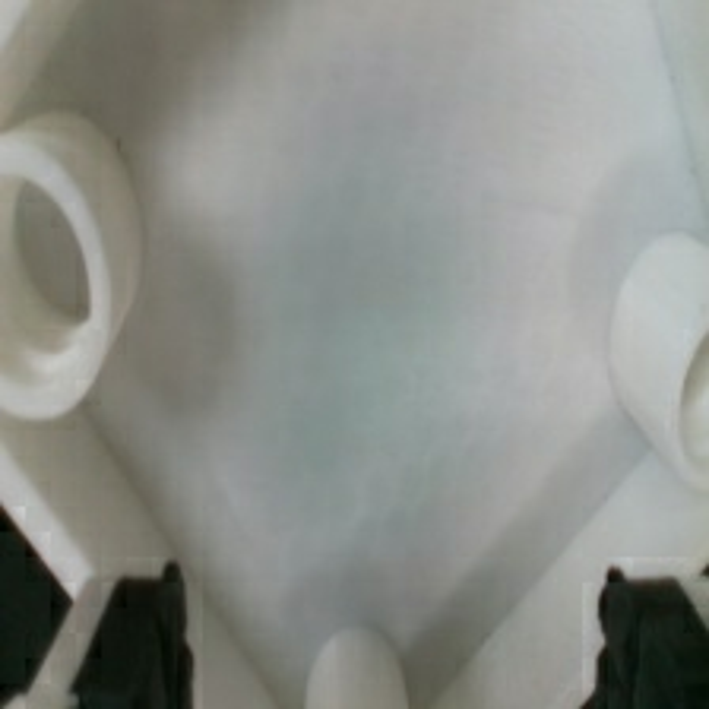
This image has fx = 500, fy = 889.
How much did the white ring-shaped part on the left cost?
Can't tell from the photo.

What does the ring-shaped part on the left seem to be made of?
It seems to be made of white plastic.

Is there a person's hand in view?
No, there is no hand in view.

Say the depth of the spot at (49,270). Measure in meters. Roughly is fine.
Estimated at 0.12 m.

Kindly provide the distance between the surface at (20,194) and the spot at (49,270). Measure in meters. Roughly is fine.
The distance is about 0.01 m.

